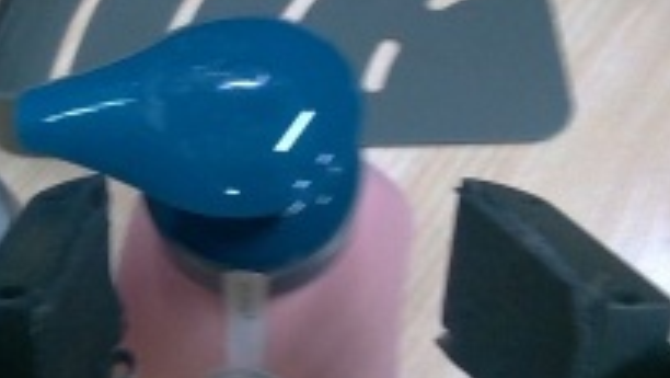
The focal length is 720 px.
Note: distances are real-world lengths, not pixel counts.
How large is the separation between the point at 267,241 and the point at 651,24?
24.3cm

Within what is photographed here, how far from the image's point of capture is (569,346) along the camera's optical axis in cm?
8.1

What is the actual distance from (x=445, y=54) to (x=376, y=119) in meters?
0.04

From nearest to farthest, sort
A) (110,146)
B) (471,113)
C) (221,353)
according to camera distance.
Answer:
1. (110,146)
2. (221,353)
3. (471,113)

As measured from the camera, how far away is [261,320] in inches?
5.27

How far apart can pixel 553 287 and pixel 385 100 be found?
0.636 ft

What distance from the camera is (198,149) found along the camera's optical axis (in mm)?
86

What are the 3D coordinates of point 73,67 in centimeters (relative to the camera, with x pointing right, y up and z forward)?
(-10.3, 4.8, 27.1)

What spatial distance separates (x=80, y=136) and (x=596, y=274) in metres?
0.06

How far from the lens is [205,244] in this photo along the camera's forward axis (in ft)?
0.30

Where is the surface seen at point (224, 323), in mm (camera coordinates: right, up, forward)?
(-21, -26, 134)

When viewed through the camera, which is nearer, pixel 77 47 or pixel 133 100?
pixel 133 100

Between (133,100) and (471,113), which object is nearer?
(133,100)

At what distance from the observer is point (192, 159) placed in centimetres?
8.5

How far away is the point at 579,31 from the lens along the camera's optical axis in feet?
0.96

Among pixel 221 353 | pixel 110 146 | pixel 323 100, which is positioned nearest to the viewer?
pixel 110 146

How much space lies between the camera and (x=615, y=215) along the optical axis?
0.852 ft

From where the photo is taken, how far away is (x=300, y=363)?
14.2 centimetres

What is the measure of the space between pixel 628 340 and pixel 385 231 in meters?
0.08

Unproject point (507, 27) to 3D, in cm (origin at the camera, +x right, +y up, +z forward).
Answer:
(6.4, 6.1, 28.8)

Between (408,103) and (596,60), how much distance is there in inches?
2.86

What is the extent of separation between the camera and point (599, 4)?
0.30 m

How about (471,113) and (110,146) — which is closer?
(110,146)
